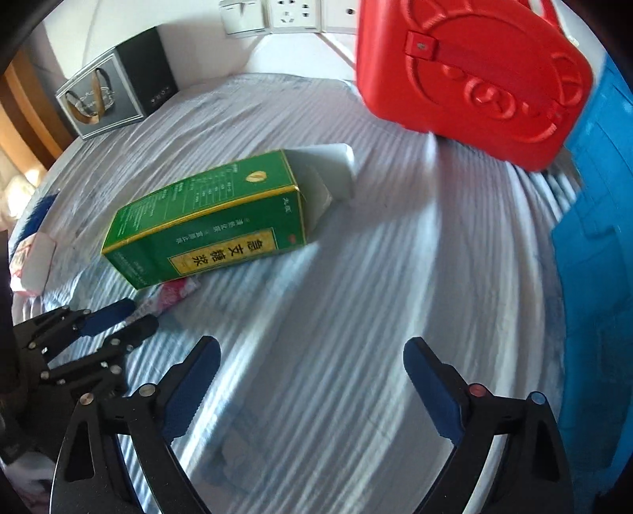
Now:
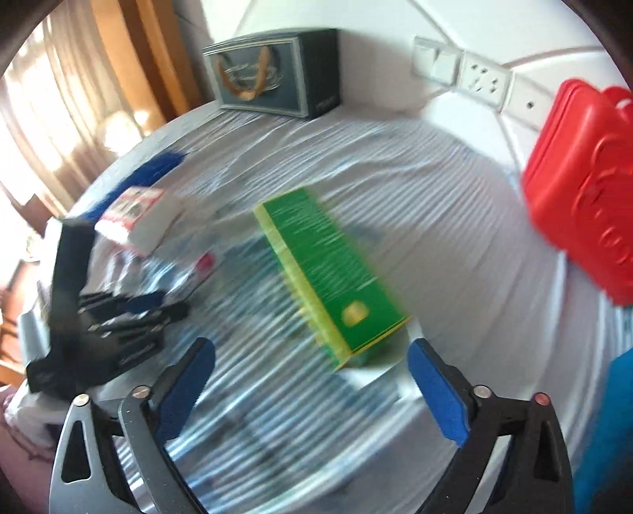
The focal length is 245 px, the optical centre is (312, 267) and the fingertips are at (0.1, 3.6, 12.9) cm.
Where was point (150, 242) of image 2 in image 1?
[40, 281]
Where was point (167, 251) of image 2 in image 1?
[52, 283]
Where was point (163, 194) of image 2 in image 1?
[36, 236]
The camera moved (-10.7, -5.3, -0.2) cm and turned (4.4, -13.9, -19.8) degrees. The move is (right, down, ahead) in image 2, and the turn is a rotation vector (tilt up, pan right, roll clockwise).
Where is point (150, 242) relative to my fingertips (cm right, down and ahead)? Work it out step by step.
Match in image 1: (40, 281)
Lens distortion: too large to triangulate
Depth ~ 25.3 cm
Right of the camera ~ -19.9 cm
Down from the camera ~ -3.1 cm
From the fingertips = (right, down, depth) - fingertips = (-19.9, -3.1, 25.3) - (0.1, 3.6, 12.9) = (-20.0, -6.7, 12.4) cm
If I closed now, would that point be between the fingertips? no
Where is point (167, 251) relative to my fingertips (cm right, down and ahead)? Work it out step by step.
Match in image 1: (52, 283)
Lens distortion: too large to triangulate
Depth ~ 26.2 cm
Right of the camera ~ -17.8 cm
Down from the camera ~ -2.1 cm
From the fingertips = (right, down, depth) - fingertips = (-17.8, -2.1, 26.2) - (0.1, 3.6, 12.9) = (-17.9, -5.7, 13.3) cm
If I closed now, would that point be between the fingertips? no
